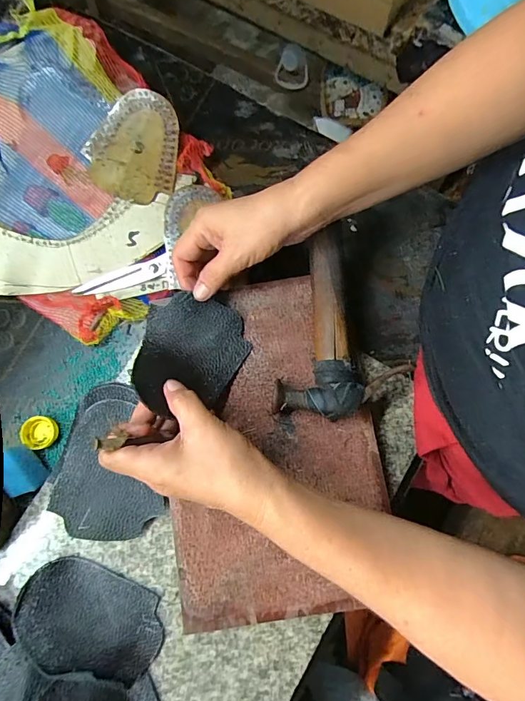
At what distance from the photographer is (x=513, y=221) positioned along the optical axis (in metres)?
0.228

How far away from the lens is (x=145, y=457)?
27.6cm

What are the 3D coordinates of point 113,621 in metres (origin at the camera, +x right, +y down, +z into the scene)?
(-0.124, 0.224, 0.337)

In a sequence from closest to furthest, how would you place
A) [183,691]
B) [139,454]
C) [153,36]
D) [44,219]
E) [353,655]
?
[139,454]
[183,691]
[44,219]
[353,655]
[153,36]

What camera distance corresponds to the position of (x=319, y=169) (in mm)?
296

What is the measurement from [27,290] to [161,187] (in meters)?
0.173

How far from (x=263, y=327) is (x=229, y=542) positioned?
0.183 m

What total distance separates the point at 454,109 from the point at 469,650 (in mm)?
340

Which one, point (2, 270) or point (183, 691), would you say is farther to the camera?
point (2, 270)

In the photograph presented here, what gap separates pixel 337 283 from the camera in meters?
0.347

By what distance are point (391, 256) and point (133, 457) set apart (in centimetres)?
31.3

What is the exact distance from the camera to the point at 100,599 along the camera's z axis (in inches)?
13.51

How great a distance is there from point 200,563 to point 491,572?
211 millimetres

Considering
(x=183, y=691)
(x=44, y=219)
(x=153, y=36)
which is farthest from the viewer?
(x=153, y=36)

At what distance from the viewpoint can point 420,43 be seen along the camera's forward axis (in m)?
0.585

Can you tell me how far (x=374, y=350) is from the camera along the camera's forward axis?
1.302 ft

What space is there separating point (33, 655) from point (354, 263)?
436 mm

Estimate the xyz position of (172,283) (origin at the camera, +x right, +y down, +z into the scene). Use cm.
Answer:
(-9.1, -6.8, 41.2)

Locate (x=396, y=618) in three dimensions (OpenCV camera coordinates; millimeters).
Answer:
(81, 163, 248)

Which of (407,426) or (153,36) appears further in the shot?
(153,36)

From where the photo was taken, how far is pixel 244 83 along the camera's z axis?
1.257 m

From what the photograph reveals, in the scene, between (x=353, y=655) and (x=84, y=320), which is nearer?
(x=84, y=320)

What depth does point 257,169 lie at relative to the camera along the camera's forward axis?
1.434 feet
